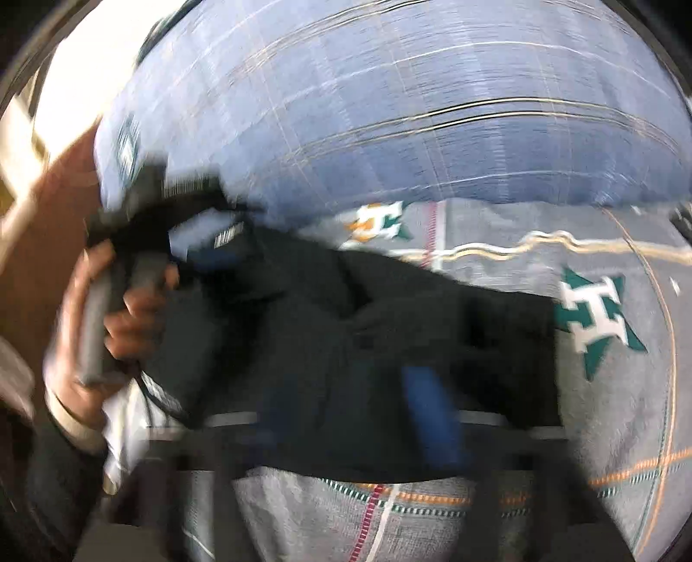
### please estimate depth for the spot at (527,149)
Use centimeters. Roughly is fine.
21 centimeters

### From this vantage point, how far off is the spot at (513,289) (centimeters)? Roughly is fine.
19 centimeters

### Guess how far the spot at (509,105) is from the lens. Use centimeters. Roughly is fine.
18 centimeters

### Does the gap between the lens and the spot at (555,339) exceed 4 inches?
Yes

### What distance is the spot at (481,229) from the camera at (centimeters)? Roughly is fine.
25 centimeters

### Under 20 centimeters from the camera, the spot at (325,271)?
No

